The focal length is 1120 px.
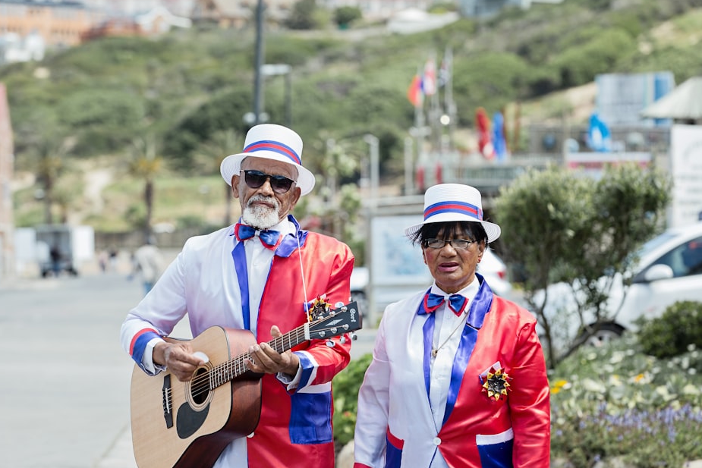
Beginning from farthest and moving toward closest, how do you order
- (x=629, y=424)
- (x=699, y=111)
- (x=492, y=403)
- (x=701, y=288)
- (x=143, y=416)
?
1. (x=699, y=111)
2. (x=701, y=288)
3. (x=629, y=424)
4. (x=143, y=416)
5. (x=492, y=403)

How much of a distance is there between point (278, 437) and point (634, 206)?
17.9ft

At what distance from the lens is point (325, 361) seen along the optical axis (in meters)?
3.77

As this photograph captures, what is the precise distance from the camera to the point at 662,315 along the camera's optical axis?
31.9 feet

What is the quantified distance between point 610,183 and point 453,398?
543 centimetres

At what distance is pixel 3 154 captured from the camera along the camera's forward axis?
51.9 meters

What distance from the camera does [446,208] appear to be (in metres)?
3.82

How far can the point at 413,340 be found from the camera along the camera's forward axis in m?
3.76

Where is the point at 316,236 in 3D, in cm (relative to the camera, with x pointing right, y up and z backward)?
(-13, -1, -409)

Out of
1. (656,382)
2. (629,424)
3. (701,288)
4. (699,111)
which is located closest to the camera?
(629,424)

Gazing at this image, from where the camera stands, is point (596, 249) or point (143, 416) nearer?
point (143, 416)

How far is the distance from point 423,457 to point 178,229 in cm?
7652

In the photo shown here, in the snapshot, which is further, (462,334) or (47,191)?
(47,191)

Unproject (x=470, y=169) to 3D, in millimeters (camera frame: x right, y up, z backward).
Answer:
(4138, 2226, -38735)

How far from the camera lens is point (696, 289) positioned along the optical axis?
1194 centimetres

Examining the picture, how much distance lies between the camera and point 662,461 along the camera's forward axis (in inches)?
237

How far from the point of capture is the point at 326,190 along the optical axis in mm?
29205

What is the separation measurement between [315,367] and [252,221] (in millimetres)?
613

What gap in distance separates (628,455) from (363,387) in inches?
109

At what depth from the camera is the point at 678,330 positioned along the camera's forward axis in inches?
371

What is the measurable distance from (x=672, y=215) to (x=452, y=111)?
47.4 meters

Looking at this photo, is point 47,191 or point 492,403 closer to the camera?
point 492,403

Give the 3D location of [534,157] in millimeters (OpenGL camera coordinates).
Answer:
(7437, 3104, -45464)
